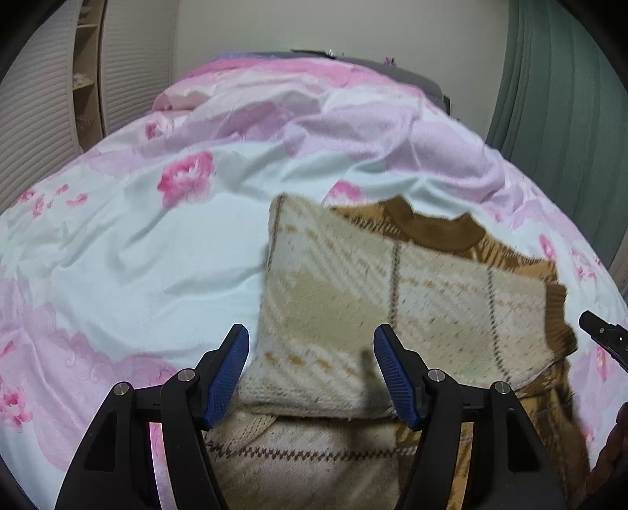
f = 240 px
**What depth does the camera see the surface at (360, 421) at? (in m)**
0.124 meters

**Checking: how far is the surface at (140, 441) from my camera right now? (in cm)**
4.6 centimeters

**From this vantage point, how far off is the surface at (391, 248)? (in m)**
0.184 meters

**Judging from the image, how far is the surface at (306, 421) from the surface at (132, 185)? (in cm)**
29.8 centimeters

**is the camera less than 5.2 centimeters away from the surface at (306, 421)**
no

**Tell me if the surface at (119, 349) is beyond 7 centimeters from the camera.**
yes

